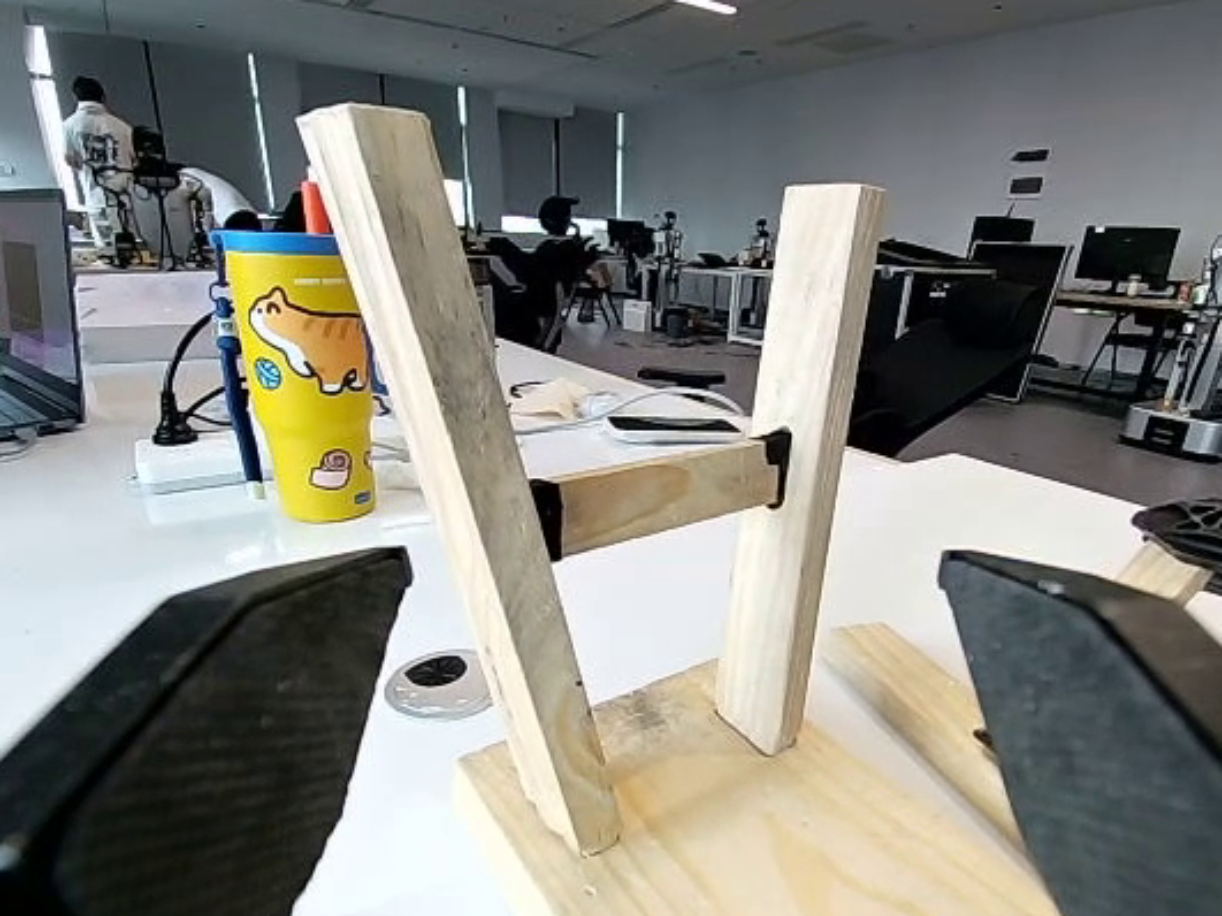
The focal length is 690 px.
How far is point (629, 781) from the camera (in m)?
0.258
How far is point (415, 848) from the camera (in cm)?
25.3
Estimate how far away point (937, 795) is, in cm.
28.9
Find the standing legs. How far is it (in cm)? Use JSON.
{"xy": [799, 475], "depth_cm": 26.3}
